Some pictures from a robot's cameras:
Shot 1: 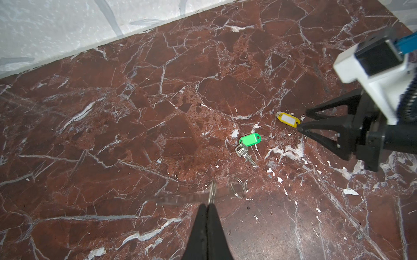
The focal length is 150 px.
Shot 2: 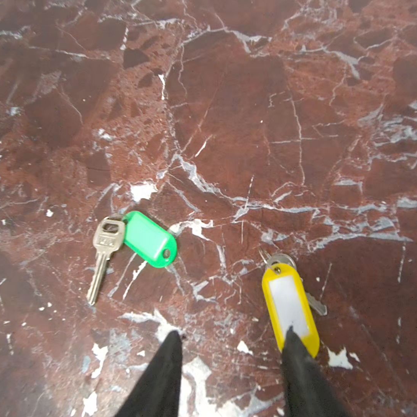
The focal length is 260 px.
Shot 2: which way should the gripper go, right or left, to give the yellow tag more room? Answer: left
